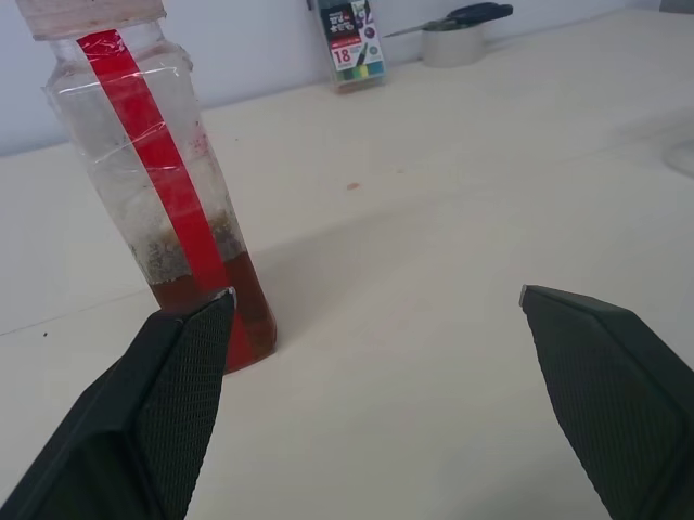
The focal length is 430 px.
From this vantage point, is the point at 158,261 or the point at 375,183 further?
the point at 375,183

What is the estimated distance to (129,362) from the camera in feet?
0.22

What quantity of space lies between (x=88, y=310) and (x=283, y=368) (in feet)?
0.46

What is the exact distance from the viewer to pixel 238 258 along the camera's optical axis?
0.585ft

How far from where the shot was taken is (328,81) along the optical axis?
2.026ft

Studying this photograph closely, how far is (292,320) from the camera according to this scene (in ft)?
0.74

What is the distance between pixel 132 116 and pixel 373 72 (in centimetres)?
46.3

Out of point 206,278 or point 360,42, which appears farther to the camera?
point 360,42

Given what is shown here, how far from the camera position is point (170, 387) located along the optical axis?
0.218ft

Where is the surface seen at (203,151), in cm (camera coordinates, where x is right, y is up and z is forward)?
(-5.3, 4.1, 15.7)

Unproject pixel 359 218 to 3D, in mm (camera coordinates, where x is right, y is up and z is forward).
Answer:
(7, 30, 296)

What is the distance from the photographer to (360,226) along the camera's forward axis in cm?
28.6

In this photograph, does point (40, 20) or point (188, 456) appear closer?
point (188, 456)

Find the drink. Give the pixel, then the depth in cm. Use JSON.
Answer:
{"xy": [246, 315], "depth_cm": 19.1}

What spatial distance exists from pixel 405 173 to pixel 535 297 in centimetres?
25.9

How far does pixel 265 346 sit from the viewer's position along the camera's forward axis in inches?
8.02

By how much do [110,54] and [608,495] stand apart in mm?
169

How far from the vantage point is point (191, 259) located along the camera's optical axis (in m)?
0.17
